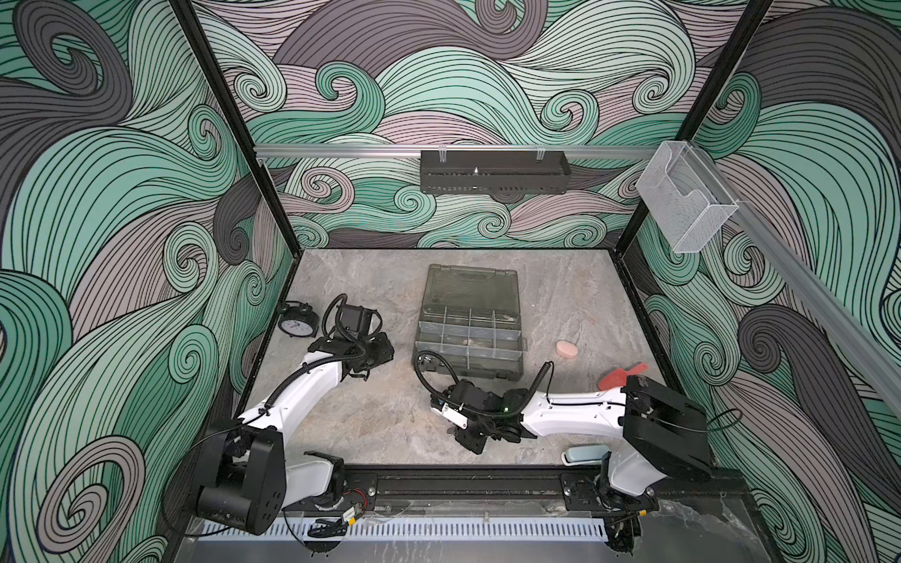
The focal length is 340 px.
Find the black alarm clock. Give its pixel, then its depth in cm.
(298, 319), 94.9 cm
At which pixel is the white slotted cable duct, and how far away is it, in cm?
(373, 528), 71.3 cm
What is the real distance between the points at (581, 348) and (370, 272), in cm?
71.0
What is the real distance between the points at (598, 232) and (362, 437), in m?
1.022
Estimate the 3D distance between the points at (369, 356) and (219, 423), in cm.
33.5
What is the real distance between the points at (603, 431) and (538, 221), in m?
0.824
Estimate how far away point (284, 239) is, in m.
1.196
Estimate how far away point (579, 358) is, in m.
0.966
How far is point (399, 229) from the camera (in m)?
1.219
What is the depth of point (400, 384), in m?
0.918
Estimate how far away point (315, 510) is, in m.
0.724
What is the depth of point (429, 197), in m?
1.124
